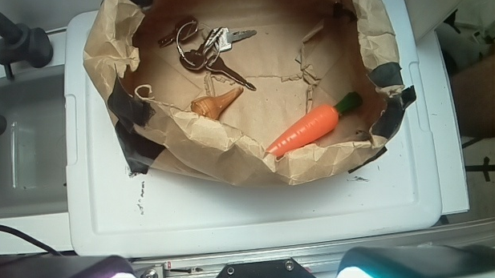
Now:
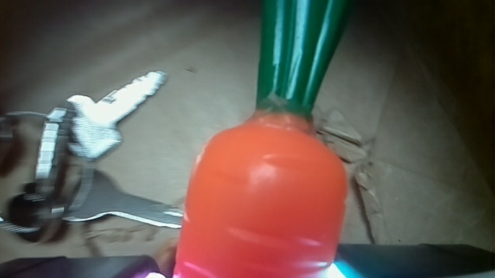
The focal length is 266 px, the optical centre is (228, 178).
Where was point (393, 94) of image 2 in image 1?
[332, 68]
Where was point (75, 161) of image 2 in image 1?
[214, 49]
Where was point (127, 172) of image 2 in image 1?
[231, 60]
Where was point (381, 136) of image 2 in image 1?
[322, 80]
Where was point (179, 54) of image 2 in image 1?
[264, 26]
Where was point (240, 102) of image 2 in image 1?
[279, 51]
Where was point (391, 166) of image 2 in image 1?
[321, 90]
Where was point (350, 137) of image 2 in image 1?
[311, 76]
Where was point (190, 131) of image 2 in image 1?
[258, 54]
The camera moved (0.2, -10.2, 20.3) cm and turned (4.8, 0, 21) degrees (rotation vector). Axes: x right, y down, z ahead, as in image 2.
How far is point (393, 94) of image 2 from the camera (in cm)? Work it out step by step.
In image 1: (332, 68)
Lens distortion: too large to triangulate
Depth ≈ 10.8 cm
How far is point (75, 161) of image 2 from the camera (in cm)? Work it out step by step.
In image 1: (214, 49)
Lens distortion: small
Without the rotation = (214, 49) rotated by (-4.8, 0, -21) degrees = (175, 88)
Parallax in x = 175 − 75 = 100 px
Pixels from centre = 175 − 228 = -53 px
Depth = (focal length × move right − pixels from centre × move ahead) ÷ parallax = (266 × 0.2 − (-53) × 20.3) ÷ 100 = (53.2 − (-1075.9)) ÷ 100 = 1129.1 ÷ 100 = 11.3 cm
